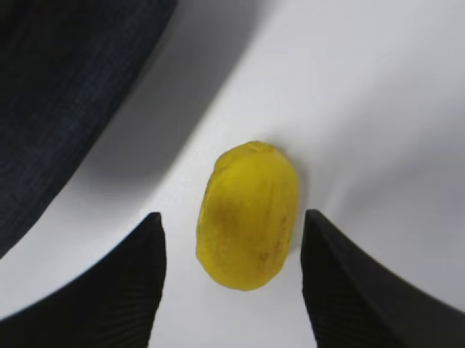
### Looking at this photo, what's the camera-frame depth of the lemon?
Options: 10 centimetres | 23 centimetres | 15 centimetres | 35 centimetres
15 centimetres

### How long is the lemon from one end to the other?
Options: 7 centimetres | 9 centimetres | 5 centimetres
7 centimetres

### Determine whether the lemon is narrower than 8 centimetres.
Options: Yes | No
Yes

